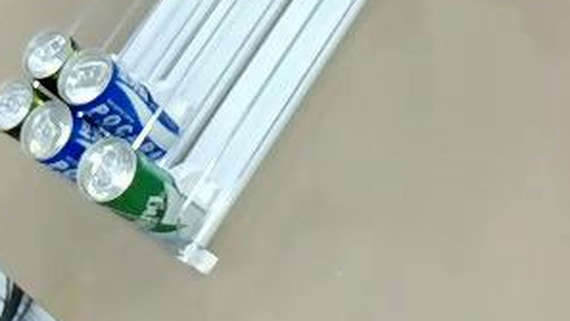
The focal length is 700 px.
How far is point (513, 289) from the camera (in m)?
0.52
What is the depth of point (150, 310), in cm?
62.0
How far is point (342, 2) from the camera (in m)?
0.66
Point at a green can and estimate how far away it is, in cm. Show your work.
Position in the image: (119, 175)
Edges: (119, 213), (149, 159)
Apparent span = sqrt((149 - 119)**2 + (213 - 159)**2) = 62 px
True span ~ 4.7 cm
Distance from the camera = focal length * true span / apparent span = 700 * 4.7 / 62 = 53.1 cm
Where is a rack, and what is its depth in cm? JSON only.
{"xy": [231, 49], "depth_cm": 68.7}
